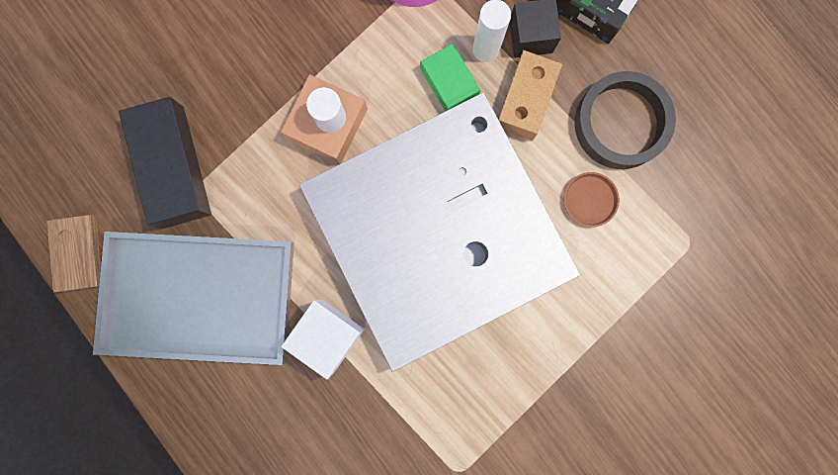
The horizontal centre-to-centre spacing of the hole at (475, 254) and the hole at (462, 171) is 82mm.
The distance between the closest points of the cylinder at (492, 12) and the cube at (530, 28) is 14mm.
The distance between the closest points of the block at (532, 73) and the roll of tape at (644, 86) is 33mm.
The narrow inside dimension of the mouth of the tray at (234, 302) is 112mm.
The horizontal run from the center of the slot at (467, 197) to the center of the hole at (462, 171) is 26mm.
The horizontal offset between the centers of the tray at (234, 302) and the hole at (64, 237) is 146mm.
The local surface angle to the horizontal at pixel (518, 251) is 0 deg.
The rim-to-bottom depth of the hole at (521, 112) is 14mm.
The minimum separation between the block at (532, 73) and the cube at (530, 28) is 4mm.
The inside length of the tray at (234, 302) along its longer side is 177mm.
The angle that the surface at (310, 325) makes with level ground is 0 deg.
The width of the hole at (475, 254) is 25mm.
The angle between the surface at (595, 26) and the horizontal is 90 deg.
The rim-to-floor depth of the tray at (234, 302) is 12mm.
